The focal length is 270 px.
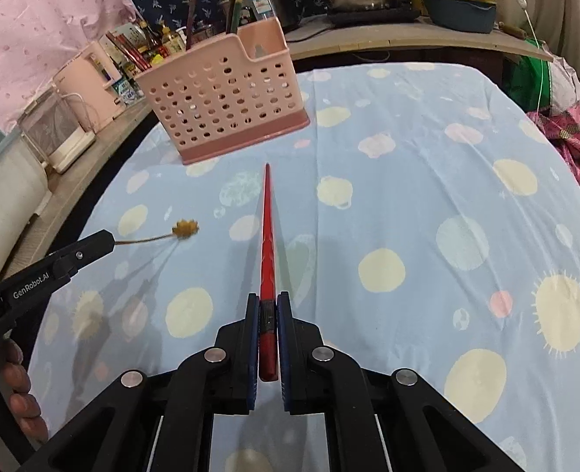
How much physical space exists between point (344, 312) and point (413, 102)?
0.295 m

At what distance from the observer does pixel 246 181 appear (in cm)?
28.2

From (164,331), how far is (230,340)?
5.86 inches

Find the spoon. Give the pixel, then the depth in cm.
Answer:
[185, 228], 25.5 cm

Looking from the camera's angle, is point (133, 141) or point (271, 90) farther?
point (133, 141)

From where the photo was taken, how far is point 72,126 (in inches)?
19.30

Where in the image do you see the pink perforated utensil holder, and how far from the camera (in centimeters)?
(224,100), 28.1 centimeters

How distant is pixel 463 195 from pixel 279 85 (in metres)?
0.232

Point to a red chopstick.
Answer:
(267, 226)

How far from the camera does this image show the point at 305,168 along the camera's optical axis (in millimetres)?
270

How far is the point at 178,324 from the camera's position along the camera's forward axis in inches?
7.85

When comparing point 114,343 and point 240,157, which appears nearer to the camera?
point 114,343

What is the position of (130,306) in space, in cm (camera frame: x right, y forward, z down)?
(-15.4, 22.4, 6.9)

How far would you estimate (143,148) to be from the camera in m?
0.435

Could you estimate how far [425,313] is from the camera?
155mm

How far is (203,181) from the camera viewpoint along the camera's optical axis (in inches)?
12.01

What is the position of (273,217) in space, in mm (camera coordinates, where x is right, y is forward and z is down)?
(-14, 240, -17)

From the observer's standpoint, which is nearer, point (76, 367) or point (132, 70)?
point (76, 367)

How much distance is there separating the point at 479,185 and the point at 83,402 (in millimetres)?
424

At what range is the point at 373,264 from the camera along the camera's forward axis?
0.614 ft
